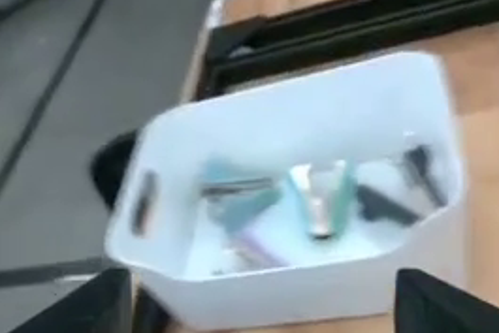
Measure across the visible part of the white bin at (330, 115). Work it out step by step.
True size: about 15.4 cm
Opposite edges: (256, 89), (314, 319)
Apparent size = sqrt((314 - 256)^2 + (319 - 89)^2) = 237 px
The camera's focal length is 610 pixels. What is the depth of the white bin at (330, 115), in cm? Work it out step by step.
Distance from the camera = focal length * true size / apparent size = 610 * 15.4 / 237 = 39.6 cm
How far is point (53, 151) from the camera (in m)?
2.36
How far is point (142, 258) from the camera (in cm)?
36.7
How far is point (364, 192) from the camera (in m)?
0.38
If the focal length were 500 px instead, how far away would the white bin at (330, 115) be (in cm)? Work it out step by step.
Distance from the camera = focal length * true size / apparent size = 500 * 15.4 / 237 = 32.5 cm
